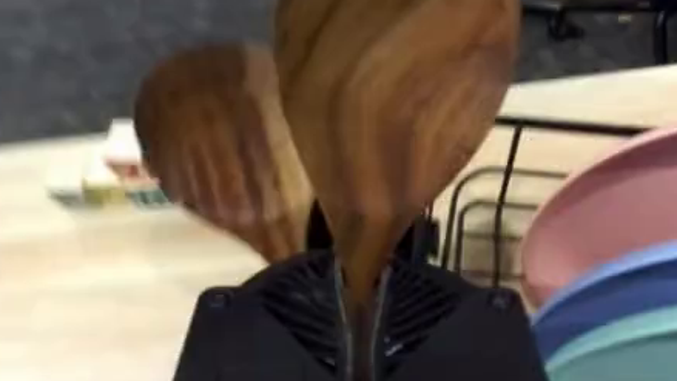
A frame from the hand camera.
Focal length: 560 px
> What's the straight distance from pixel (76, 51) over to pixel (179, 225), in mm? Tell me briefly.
Between pixel (76, 51) and pixel (179, 225), the distance is 1265 millimeters.
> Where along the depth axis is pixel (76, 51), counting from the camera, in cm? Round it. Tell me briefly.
Pixel (76, 51) lies at roughly 149 centimeters from the camera.
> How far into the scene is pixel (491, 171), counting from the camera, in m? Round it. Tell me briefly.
Pixel (491, 171) appears at a camera distance of 0.42 meters.
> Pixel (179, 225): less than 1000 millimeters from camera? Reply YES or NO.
YES
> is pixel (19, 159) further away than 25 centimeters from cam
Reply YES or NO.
YES
